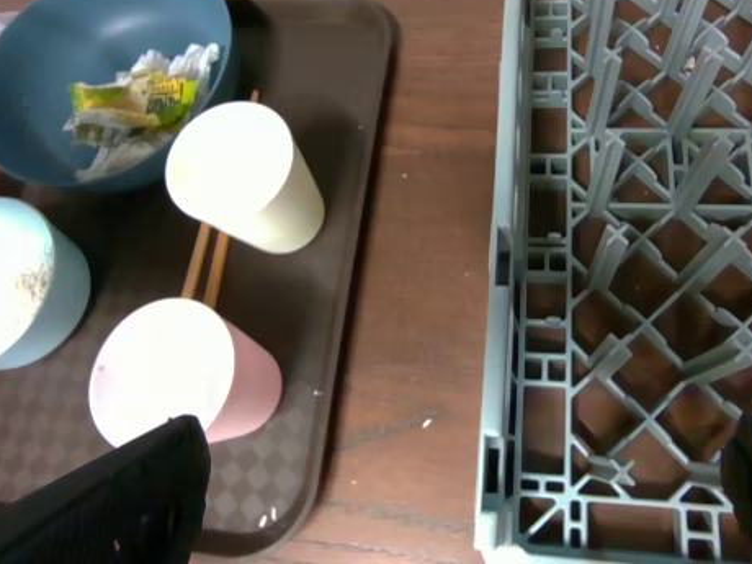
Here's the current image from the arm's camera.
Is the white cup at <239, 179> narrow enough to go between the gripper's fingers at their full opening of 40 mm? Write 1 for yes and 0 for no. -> 0
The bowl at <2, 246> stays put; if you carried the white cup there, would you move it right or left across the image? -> left
